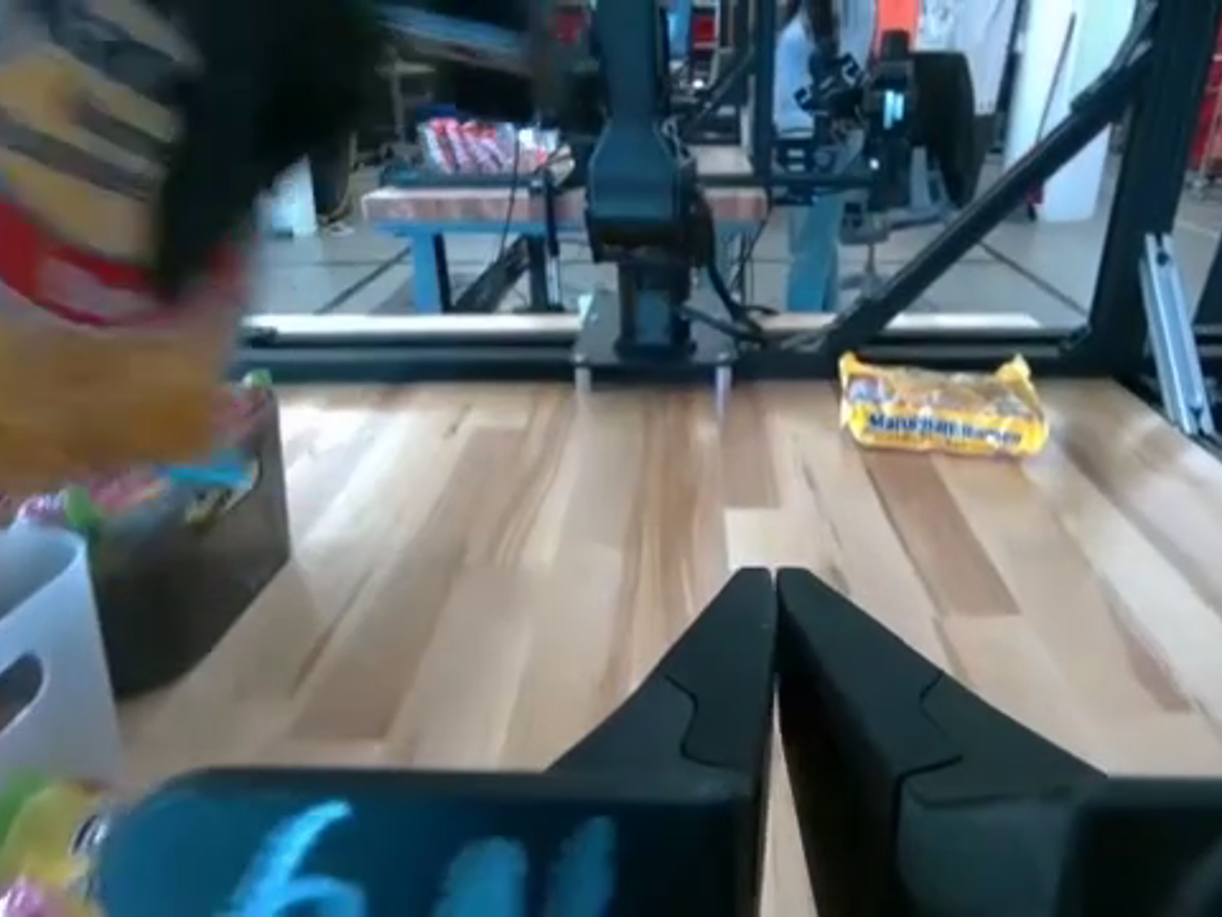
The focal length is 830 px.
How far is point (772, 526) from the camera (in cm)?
44.8
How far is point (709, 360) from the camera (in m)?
0.633
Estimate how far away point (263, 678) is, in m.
0.336
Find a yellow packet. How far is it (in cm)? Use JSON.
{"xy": [912, 408], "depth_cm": 51.6}
